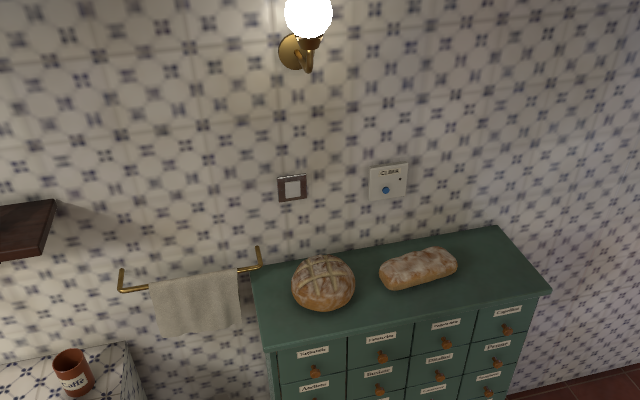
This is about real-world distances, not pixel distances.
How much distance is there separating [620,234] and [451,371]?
2.989 ft

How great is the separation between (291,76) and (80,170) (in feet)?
1.92

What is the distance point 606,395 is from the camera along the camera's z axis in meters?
2.43

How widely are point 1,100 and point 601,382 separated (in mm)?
2766

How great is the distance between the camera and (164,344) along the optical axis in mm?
1684

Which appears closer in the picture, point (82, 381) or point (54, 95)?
point (54, 95)

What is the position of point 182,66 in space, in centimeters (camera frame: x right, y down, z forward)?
(-32.4, -31.5, 117.6)

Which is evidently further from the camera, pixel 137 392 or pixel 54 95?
pixel 137 392

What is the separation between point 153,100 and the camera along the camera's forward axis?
1205 millimetres

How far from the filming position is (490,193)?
1.65m

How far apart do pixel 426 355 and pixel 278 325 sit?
0.48 m

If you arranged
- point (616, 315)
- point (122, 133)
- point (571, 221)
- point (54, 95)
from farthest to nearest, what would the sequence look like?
point (616, 315)
point (571, 221)
point (122, 133)
point (54, 95)

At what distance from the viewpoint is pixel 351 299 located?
1457 mm

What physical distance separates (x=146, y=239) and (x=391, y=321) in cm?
73.3

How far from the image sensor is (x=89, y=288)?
4.847 feet

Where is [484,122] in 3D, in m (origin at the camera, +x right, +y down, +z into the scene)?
(0.487, -0.230, 1.476)

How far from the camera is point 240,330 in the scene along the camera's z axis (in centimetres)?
173.3

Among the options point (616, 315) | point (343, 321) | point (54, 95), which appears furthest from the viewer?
point (616, 315)

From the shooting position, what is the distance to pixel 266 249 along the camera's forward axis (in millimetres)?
1554

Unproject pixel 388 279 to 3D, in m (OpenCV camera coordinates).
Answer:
(0.202, 0.234, 1.469)

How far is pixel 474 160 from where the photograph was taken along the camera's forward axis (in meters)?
1.55

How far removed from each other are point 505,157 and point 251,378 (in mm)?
1218

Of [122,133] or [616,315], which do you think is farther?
[616,315]
